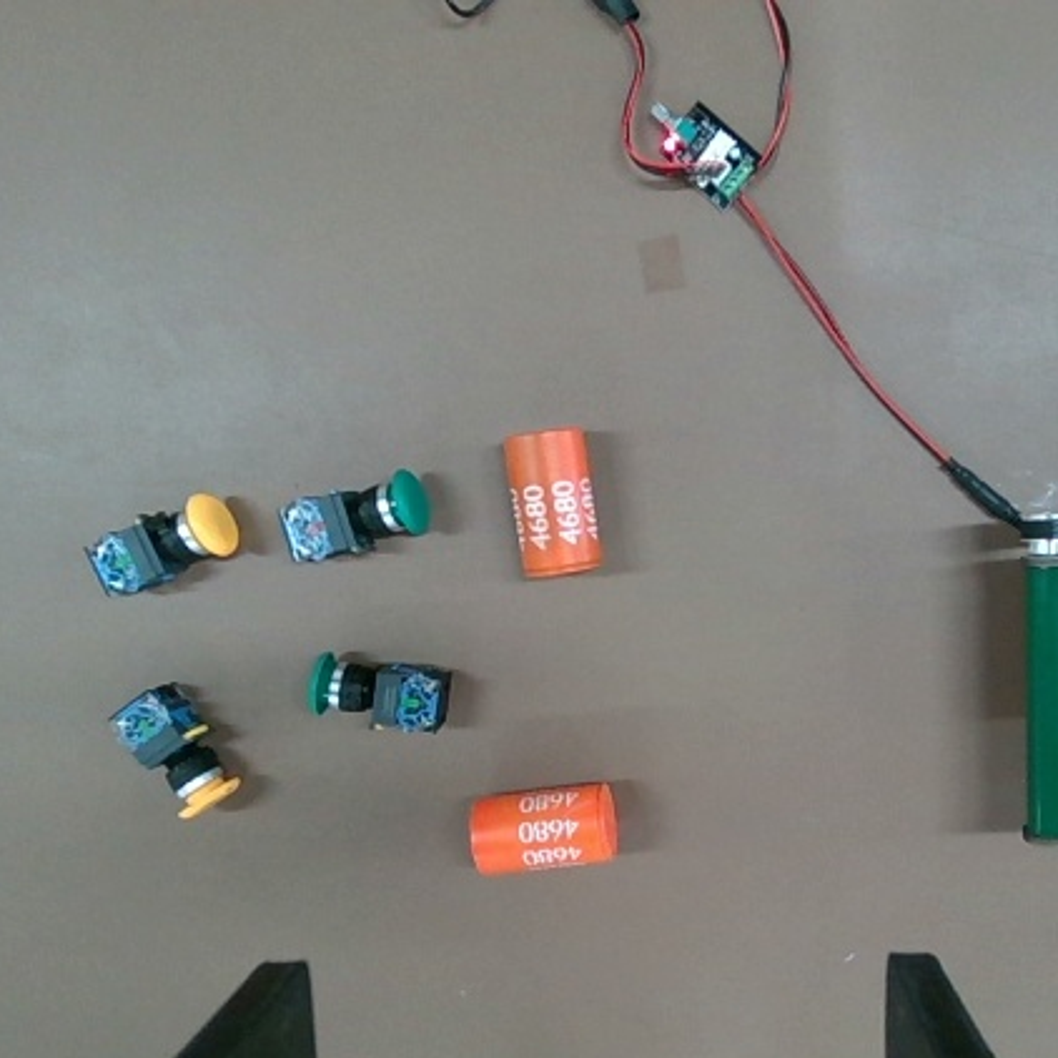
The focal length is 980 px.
Could you tell me the width of the orange cylinder at pixel 550,475? Report lengths in cm. Return JSON.
Answer: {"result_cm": 4.4}
What size is the orange cylinder at pixel 550,475 along its longest edge? Report lengths in cm. Return JSON.
Answer: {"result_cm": 7.8}
Give me the range from the camera to the orange cylinder at pixel 550,475. Report lengths in cm. Return JSON.
Answer: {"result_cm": 54.0}
